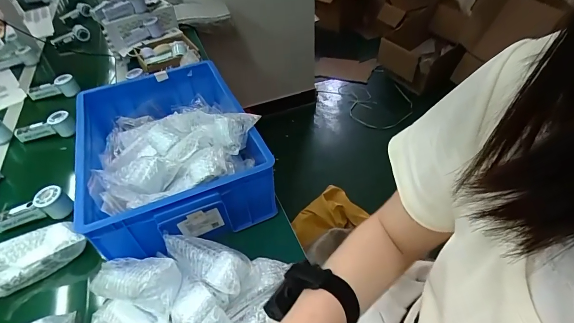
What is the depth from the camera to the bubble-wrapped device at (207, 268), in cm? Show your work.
Edges: (163, 236), (248, 273)
Real size parallel to the image plane ≈ 15.6 cm
Size in the image = √((248 − 163)² + (273 − 236)²) = 93 px
Focal length ≈ 330 px
Depth = focal length × real size ÷ size in the image = 330 × 15.6 ÷ 93 = 55.4 cm
